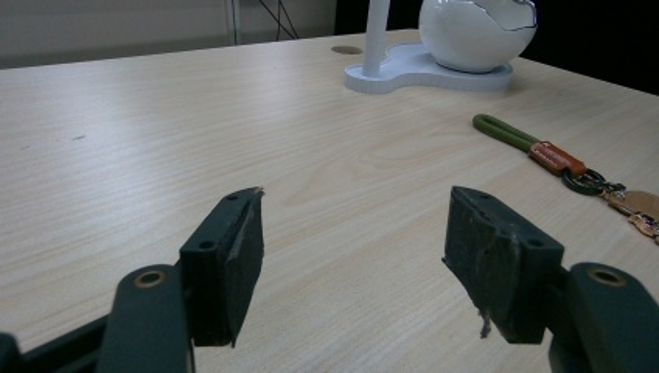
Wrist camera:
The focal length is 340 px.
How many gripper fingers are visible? There are two gripper fingers visible.
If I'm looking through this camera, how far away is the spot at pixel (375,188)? 228mm
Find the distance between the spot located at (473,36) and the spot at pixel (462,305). 318mm
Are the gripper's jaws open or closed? Open, with nothing between them
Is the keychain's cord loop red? No, the cord loop is green.
